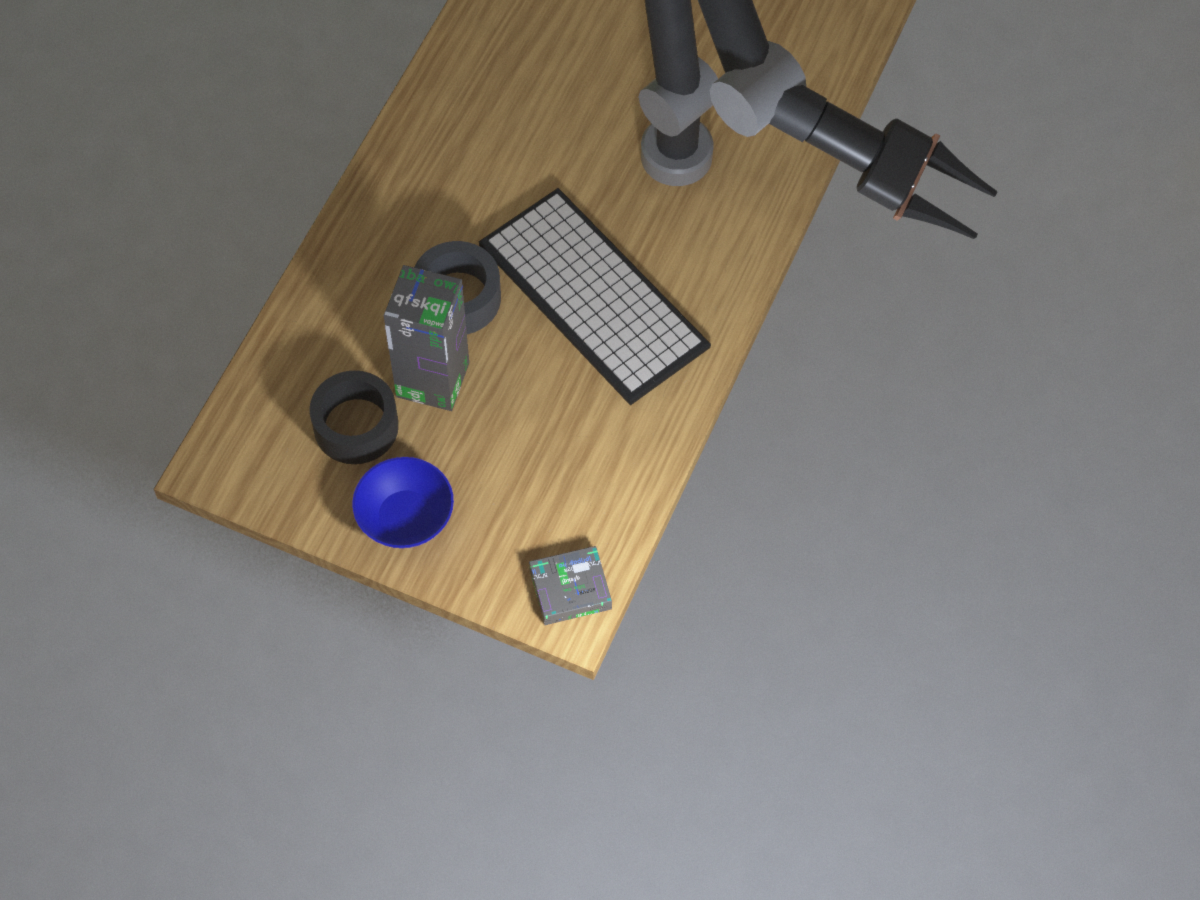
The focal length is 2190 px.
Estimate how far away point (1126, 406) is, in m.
3.467
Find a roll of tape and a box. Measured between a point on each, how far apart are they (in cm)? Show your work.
Roll of tape: at (348, 391), depth ≈ 266.3 cm
Box: at (570, 585), depth ≈ 254.1 cm
Offset in the image plane ≈ 35.6 cm
Depth offset = 266.3 − 254.1 = 12.2 cm
Distance = √(offset in the image plane² + depth offset²) = √(35.6² + 12.2²) = 37.6 cm
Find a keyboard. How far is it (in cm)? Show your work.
Pixel: (595, 296)
Opposite edges: (558, 329), (630, 261)
Apparent size = √((630 − 558)² + (329 − 261)²) = 99 px
Real size ≈ 13.1 cm
Distance from the camera = focal length × real size / apparent size = 2190 × 13.1 / 99 = 289.8 cm
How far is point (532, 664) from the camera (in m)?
3.258
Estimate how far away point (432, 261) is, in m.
2.720
